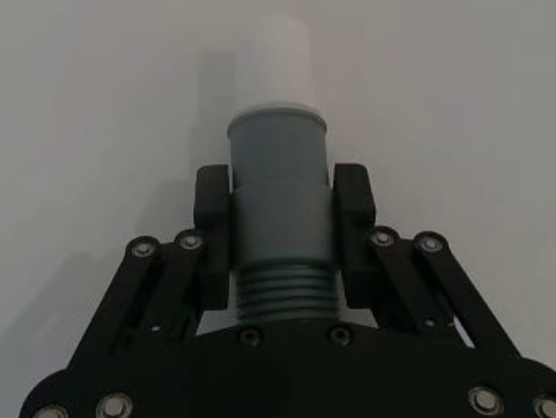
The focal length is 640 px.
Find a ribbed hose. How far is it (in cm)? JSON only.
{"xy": [277, 291], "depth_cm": 14.1}
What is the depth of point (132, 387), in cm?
9.7
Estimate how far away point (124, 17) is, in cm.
20.3
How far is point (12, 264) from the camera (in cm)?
17.3
